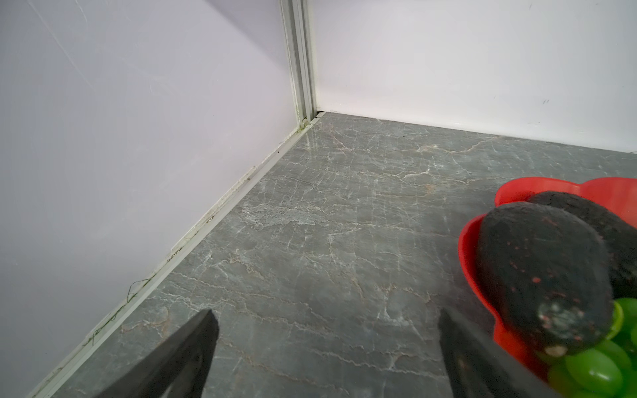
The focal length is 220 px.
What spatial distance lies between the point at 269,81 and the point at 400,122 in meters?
0.242

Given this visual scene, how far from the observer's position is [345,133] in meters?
0.393

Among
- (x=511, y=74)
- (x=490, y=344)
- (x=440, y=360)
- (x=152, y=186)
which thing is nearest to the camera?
(x=490, y=344)

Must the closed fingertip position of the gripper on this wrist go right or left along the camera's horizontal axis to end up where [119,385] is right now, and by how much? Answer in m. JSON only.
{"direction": "left", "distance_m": 0.052}

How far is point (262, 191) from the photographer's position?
0.304 metres

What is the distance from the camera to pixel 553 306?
104 millimetres

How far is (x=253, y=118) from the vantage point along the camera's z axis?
0.377 meters

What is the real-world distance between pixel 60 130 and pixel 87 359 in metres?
0.178

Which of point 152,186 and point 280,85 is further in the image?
point 280,85

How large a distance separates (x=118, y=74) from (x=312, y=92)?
32.7 centimetres

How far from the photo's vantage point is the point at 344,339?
173mm

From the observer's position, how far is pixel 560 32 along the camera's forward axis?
285 millimetres

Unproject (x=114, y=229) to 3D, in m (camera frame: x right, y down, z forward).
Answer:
(-0.218, 0.033, 0.236)

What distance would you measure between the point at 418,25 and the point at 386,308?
379mm

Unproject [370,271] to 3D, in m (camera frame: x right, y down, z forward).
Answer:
(0.047, 0.066, 0.210)

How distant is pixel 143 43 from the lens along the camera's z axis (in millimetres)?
225

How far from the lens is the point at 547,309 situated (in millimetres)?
104

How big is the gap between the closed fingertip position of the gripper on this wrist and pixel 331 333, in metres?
0.098

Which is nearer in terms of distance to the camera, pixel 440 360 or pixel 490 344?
pixel 490 344

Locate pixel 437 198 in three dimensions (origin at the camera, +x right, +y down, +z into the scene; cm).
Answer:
(13.9, 0.3, 26.7)

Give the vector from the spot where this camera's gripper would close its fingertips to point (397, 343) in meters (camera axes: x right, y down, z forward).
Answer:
(0.059, 0.053, 0.074)

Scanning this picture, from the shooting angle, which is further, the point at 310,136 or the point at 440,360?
the point at 310,136

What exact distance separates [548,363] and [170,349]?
0.606 feet

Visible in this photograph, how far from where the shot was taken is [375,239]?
23.4 cm

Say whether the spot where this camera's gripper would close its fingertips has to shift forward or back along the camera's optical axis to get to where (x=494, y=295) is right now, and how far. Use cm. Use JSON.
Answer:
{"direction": "forward", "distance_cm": 3.7}

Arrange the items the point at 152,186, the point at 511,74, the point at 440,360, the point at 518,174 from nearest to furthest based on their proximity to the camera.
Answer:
1. the point at 440,360
2. the point at 152,186
3. the point at 518,174
4. the point at 511,74

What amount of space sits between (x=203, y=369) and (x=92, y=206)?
0.225 meters
